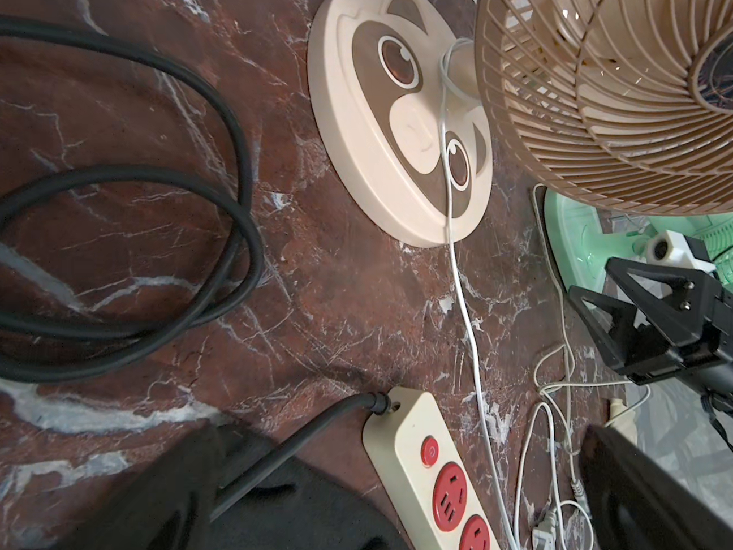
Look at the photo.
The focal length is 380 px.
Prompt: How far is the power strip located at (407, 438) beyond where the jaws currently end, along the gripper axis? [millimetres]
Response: 91 mm

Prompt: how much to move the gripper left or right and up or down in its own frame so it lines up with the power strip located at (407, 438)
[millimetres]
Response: right by 5 mm; down by 121 mm

